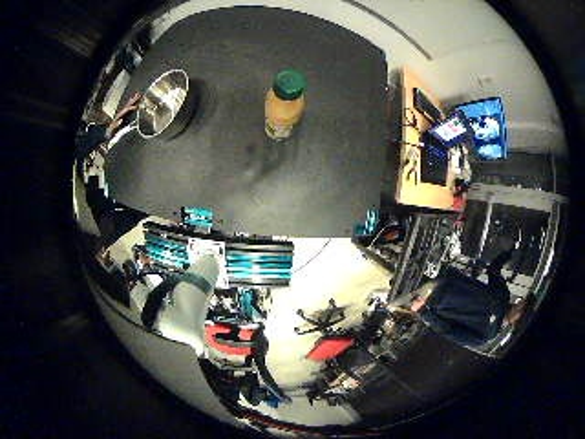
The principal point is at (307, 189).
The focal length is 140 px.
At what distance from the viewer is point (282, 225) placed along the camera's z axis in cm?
35.7

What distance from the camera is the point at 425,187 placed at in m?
0.596

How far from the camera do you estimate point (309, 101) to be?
378 mm

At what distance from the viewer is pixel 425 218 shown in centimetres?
51.7

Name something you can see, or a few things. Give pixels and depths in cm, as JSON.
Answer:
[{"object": "dark table", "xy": [311, 174], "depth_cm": 38.2}, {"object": "bottle", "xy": [284, 105], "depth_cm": 18.9}]

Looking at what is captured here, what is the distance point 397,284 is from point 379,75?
34.19 inches

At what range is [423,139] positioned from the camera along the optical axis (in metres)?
0.569

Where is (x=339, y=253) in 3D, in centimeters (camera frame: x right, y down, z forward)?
(20.9, 74.4, 137.5)

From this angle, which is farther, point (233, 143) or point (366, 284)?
point (366, 284)

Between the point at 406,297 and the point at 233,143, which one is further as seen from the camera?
the point at 406,297

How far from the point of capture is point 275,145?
0.349 m

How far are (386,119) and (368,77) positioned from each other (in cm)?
18.3

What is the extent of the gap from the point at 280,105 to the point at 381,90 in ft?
1.573

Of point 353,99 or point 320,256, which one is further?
point 320,256

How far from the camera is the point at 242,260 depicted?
1.315ft

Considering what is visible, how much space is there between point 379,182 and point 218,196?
0.483 meters

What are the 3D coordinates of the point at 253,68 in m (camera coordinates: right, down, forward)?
(-0.197, -0.340, 0.318)

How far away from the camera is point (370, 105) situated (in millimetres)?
445
